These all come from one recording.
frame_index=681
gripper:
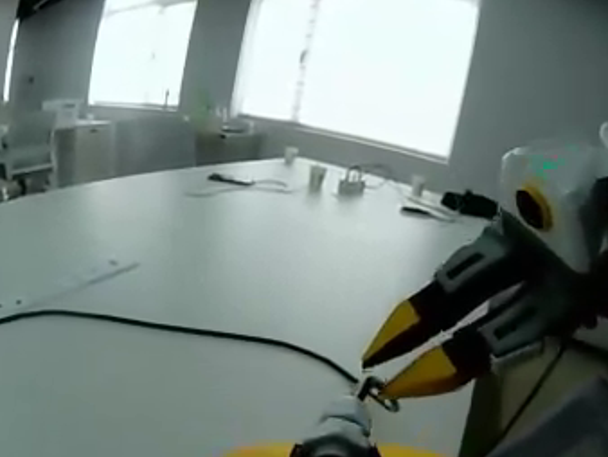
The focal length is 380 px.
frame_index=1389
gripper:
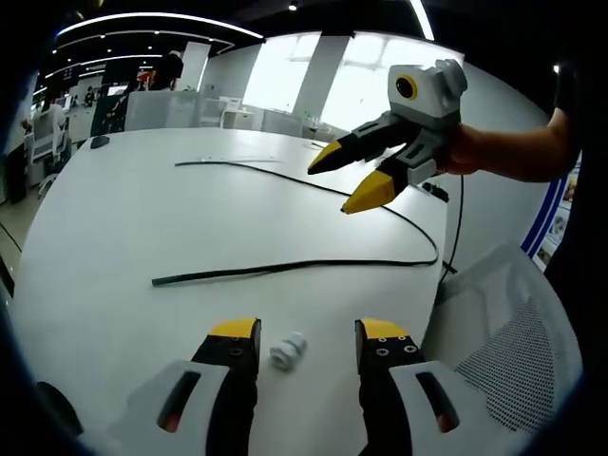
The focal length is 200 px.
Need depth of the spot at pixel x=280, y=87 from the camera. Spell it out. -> eleven feet
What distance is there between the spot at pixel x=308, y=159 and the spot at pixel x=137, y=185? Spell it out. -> two feet
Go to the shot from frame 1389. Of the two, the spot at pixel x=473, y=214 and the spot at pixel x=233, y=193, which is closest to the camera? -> the spot at pixel x=233, y=193
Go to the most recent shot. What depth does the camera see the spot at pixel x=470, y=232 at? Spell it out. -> six feet
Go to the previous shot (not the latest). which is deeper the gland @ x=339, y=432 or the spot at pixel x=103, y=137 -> the spot at pixel x=103, y=137
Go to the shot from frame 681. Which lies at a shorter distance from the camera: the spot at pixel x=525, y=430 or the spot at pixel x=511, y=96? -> the spot at pixel x=525, y=430
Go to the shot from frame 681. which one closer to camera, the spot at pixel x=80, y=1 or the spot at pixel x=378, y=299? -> the spot at pixel x=378, y=299
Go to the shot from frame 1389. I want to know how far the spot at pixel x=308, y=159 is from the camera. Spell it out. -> three feet
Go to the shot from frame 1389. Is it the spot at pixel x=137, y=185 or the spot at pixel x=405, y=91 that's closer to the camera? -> the spot at pixel x=405, y=91
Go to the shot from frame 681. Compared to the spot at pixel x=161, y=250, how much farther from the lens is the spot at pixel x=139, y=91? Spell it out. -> ten feet
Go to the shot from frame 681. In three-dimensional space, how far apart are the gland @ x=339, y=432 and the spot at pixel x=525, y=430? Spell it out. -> one foot
